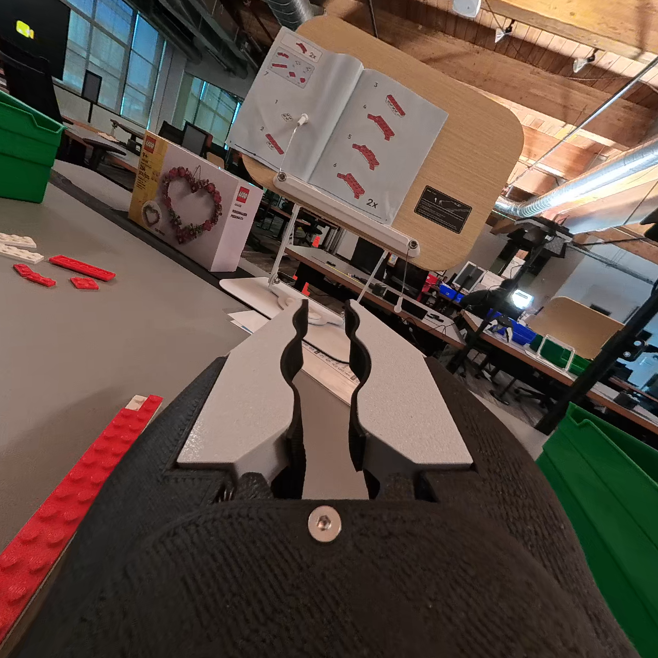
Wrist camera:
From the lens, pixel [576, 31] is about 2317 millimeters away.
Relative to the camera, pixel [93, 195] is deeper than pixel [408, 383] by 413 millimeters.
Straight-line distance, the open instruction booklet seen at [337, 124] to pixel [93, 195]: 447 millimeters.
